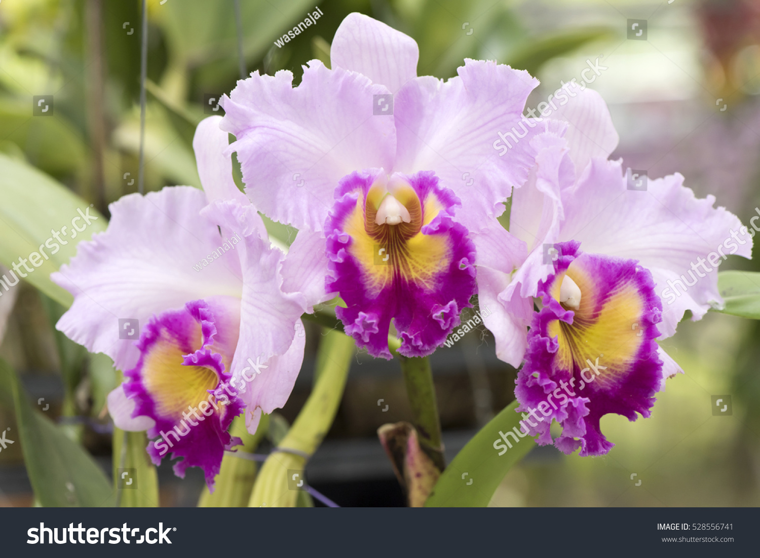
At its longest, the magenta ruffled lip at (571, 384) measures roughly 7 centimetres.
The range from the camera to the green orchid leaf at (480, 465) is 37 centimetres.
The ribbed green stalk at (306, 425) appears at a camera distance of 45 centimetres.
Comparing how far the thin wire at (264, 459) and the magenta ruffled lip at (571, 384) are from the camera, the nearer is the magenta ruffled lip.
The straight-line distance between the thin wire at (264, 459) and the green orchid leaf at (480, 465) is 13 centimetres.
A straight line from the ribbed green stalk at (306, 425) to the magenta ruffled lip at (571, 384) would be 18 centimetres long.
